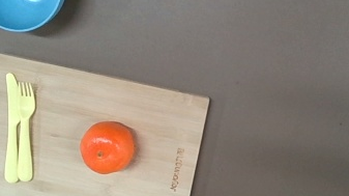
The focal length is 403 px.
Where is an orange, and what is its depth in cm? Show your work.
Pixel: (109, 147)
Opposite edges: (80, 147), (137, 147)
Size in pixels = 137 − 80 = 57 px
Real size ≈ 7.9 cm
Distance from the camera = focal length × real size / size in pixels = 403 × 7.9 / 57 = 55.9 cm
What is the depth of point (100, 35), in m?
0.600
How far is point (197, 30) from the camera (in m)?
0.592
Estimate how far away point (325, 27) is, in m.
0.582
